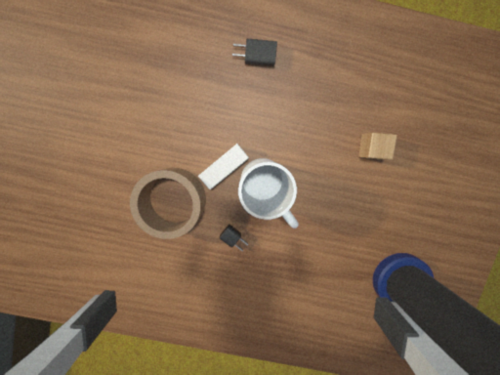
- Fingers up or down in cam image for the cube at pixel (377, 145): up
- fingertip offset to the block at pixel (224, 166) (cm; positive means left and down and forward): 3.5, -3.2, 25.9
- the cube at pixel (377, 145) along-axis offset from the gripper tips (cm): 25.7
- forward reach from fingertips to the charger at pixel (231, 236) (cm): 26.4
